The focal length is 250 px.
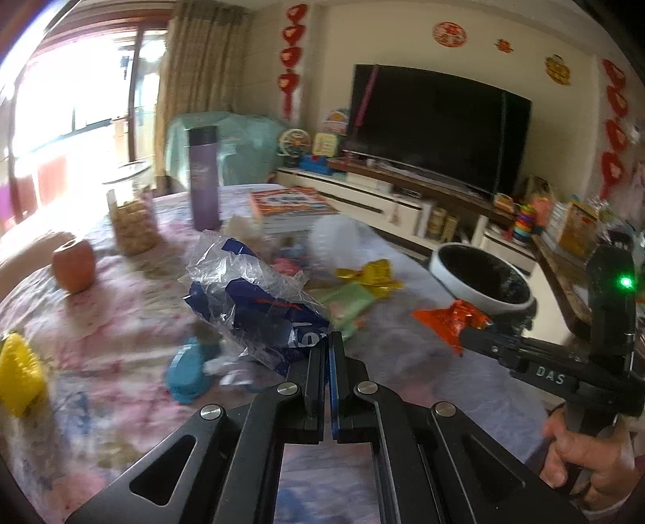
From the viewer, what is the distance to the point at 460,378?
0.21 meters

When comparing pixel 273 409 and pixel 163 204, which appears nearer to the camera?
pixel 273 409

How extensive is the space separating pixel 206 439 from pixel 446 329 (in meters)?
0.22

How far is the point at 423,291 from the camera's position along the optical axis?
0.33 m

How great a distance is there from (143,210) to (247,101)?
2.32 meters

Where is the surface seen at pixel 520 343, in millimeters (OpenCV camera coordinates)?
(154, 51, 149)

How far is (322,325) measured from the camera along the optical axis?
120 millimetres

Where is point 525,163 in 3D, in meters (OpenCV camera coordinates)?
(1.309, -0.755, 1.114)

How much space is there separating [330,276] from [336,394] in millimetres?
239

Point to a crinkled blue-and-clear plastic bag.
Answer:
[258,298]

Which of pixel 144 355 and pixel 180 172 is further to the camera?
pixel 180 172

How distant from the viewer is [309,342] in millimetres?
116

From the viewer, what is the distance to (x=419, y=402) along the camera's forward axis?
192 millimetres

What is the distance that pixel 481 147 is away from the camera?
1.10m

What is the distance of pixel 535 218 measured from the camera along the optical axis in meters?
1.02

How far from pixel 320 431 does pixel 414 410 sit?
0.102 feet

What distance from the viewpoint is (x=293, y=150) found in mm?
1680

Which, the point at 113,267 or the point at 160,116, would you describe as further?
the point at 160,116
